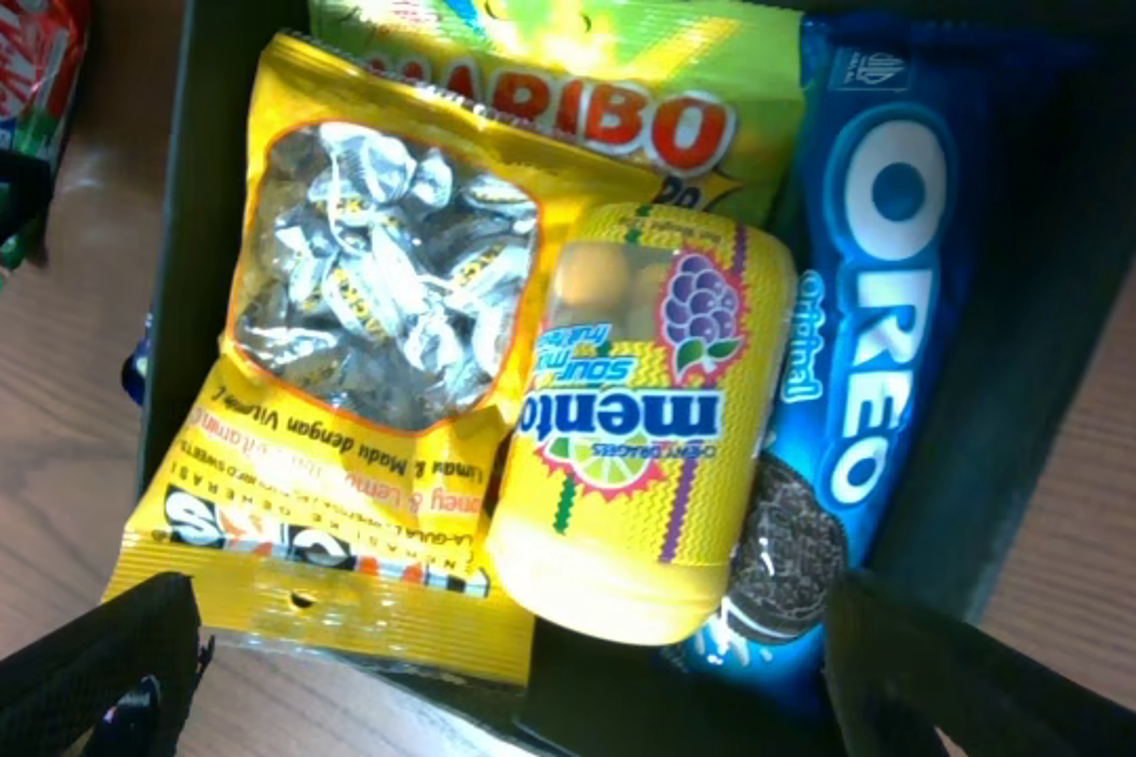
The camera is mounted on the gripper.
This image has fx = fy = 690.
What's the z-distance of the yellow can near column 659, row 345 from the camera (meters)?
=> around 0.139 meters
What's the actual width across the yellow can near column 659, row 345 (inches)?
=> around 2.0 inches
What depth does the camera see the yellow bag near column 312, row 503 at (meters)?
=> around 0.166 meters
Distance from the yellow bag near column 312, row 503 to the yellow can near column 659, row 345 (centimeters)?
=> around 9.1 centimeters
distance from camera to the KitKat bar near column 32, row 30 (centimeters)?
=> around 25.1 centimeters
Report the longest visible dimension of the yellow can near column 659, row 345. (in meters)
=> around 0.091 meters
